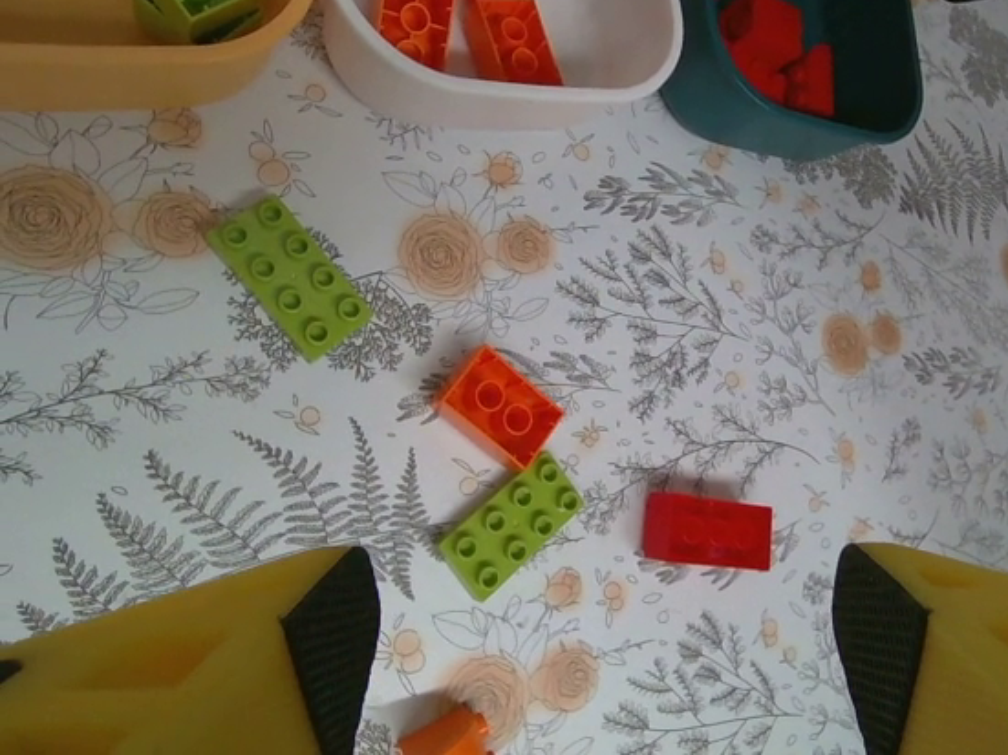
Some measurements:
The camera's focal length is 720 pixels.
### Compared with the orange lego at pixel (498, 408), does the light green lego at pixel (509, 527) have more room between it and the photo's top edge?
Yes.

### If this photo were rotated 90 degrees clockwise, would the orange lego at pixel (498, 408) be below or above the red lego at pixel (701, 531)?
Above.

### Moving from the light green lego at pixel (509, 527) to the red lego at pixel (701, 531), does the horizontal pixel coordinate increase?
Yes.

